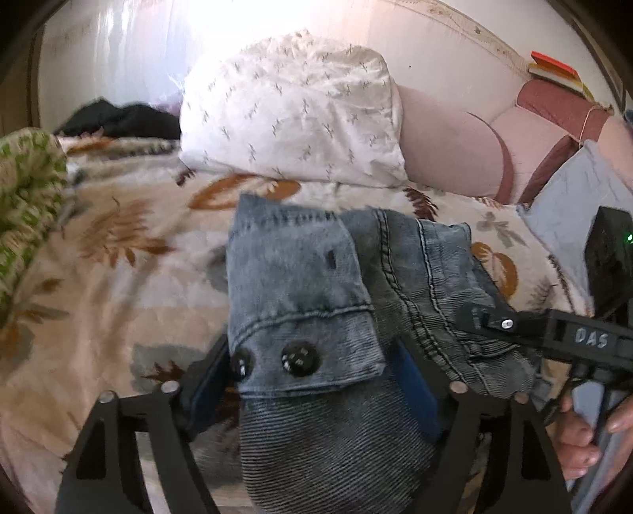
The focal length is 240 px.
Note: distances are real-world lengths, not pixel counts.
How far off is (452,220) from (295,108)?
30.1 cm

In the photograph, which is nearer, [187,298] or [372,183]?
[187,298]

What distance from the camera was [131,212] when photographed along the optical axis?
0.241m

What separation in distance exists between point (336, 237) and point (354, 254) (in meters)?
0.015

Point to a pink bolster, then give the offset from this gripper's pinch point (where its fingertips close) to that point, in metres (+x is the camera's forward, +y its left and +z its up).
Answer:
[446, 146], offset (0.293, -0.296, 0.311)

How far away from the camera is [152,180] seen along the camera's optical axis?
0.297 metres

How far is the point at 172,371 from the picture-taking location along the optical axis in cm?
13.5

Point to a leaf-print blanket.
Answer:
[119,269]

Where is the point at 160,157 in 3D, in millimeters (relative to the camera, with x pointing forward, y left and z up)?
(326, 262, 197)

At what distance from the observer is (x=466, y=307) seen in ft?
0.436

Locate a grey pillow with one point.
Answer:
(569, 212)

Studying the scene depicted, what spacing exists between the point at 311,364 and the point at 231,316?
0.141ft

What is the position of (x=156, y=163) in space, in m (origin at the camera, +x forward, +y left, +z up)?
(0.317, 0.262, 0.181)

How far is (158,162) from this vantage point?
0.320 m

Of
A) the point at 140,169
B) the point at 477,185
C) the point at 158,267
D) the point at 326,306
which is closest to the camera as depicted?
the point at 326,306

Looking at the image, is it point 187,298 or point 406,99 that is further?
point 406,99

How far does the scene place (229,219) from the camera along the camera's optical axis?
0.259 meters

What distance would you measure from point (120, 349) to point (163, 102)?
0.523 m

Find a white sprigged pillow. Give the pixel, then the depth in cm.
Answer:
(292, 111), 29.2 cm

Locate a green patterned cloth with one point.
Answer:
[23,205]

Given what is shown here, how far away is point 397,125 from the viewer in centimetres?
37.6

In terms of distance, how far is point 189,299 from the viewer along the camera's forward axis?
0.586 ft
